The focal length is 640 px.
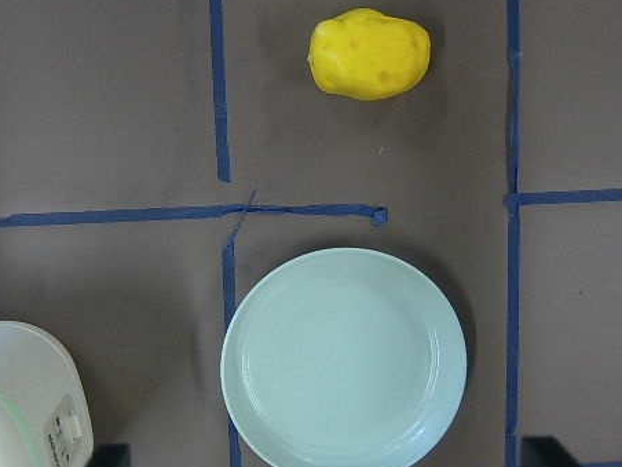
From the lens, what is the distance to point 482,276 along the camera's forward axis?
0.549m

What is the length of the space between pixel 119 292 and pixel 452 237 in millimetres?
283

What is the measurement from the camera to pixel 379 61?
0.466 metres

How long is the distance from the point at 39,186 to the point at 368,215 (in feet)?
0.892

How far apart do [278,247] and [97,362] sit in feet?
0.599

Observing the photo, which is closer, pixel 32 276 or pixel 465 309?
pixel 32 276

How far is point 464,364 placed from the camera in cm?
53.5

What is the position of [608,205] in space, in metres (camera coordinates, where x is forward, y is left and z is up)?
(0.550, -0.251, 0.023)

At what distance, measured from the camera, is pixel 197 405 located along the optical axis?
0.546 metres

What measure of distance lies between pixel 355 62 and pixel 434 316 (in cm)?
21.7

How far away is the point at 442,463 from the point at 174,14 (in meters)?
0.444

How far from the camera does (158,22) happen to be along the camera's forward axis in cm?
49.9

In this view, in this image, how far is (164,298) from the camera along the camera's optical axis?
0.530 metres

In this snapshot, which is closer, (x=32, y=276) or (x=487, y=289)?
(x=32, y=276)

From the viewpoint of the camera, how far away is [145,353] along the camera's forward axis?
53.6 cm

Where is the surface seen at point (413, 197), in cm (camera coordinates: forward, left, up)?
(53.6, -8.5, 3.0)

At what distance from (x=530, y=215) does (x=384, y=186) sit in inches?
4.98

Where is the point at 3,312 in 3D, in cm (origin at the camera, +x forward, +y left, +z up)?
(52.0, 25.7, -6.6)

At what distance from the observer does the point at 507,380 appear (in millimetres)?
564

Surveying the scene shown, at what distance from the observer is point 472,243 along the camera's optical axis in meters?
0.545
